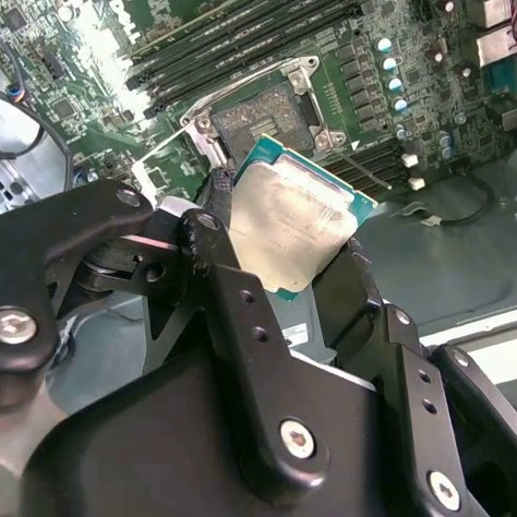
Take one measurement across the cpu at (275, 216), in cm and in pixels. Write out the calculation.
Physical size: about 4.3 cm
Opposite edges: (232, 189), (336, 255)
Size in pixels = sqrt((336 - 232)^2 + (255 - 189)^2) = 123 px
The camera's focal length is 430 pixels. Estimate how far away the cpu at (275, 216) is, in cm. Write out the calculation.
Distance from the camera = focal length * physical size / size in pixels = 430 * 4.3 / 123 = 15.0 cm
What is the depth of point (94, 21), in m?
0.270
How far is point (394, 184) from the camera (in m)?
0.326
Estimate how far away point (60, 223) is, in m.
0.084
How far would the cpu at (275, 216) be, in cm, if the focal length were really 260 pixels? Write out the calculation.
Distance from the camera = focal length * physical size / size in pixels = 260 * 4.3 / 123 = 9.1 cm
